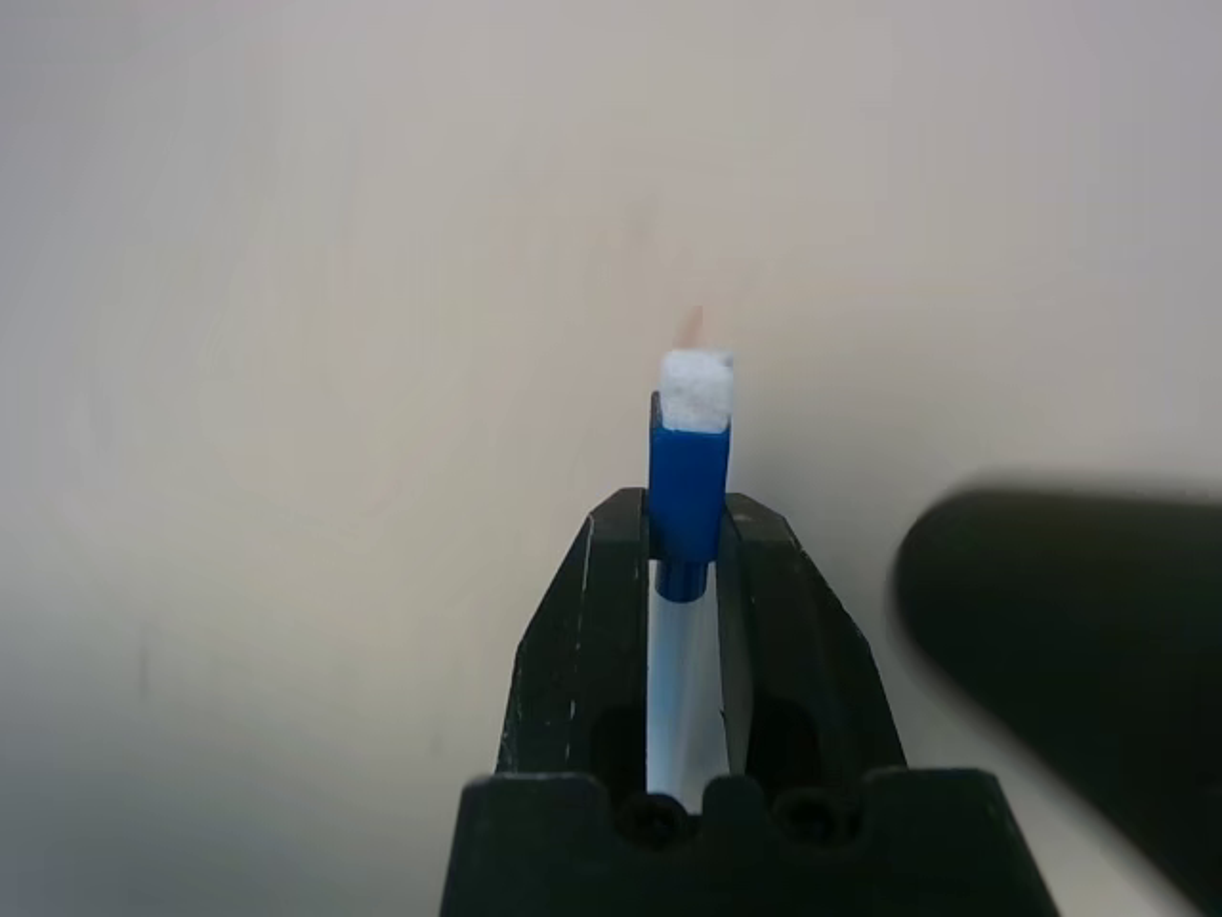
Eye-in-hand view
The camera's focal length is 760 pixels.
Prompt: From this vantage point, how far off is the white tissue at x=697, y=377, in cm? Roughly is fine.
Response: 11 cm

